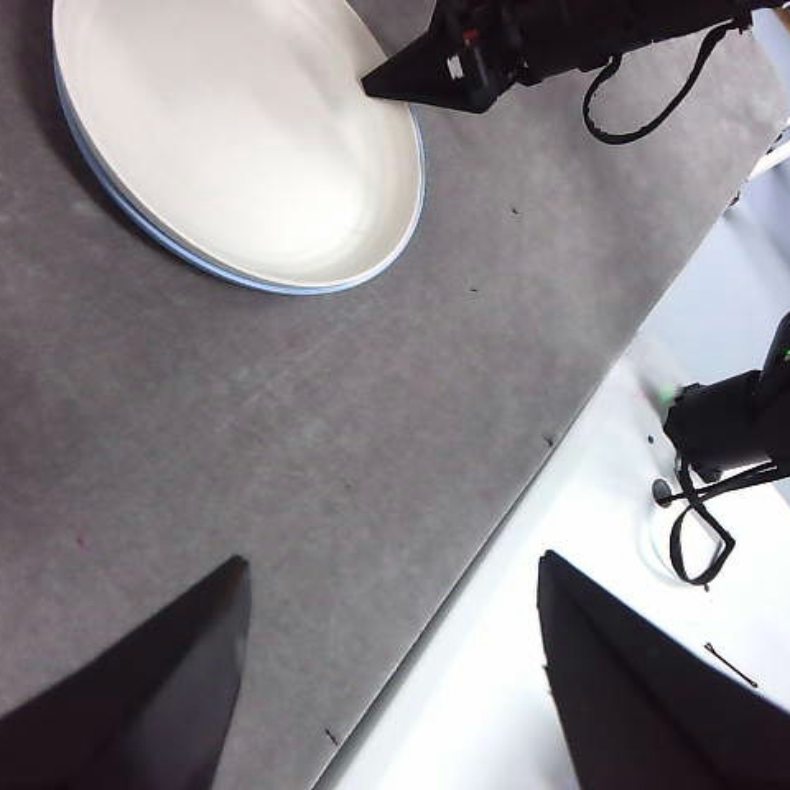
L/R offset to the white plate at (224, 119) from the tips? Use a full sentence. The lateral offset of the white plate at (224, 119) from the gripper fingertips is 4in to the left.
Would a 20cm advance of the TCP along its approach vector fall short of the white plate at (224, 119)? Yes.
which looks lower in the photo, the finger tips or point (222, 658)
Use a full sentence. In the photo, point (222, 658) appears lower than the finger tips.
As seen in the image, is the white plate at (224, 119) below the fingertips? No.
